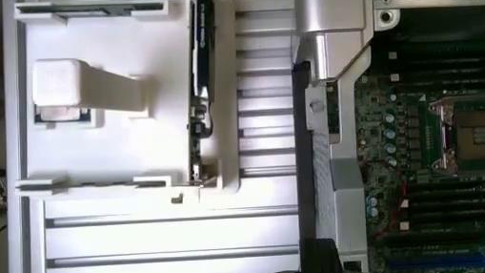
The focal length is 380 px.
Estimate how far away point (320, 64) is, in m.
0.219
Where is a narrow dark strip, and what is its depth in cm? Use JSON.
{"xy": [202, 65], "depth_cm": 30.0}
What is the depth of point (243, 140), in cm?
38.2
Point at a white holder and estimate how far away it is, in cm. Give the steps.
Pixel: (110, 94)
Endpoints: (92, 108), (94, 67)
Apparent size = √((94 − 92)² + (108 − 67)²) = 41 px
True size ≈ 2.8 cm
Depth = focal length × true size ÷ apparent size = 380 × 2.8 ÷ 41 = 26.0 cm
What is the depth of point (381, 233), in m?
0.358
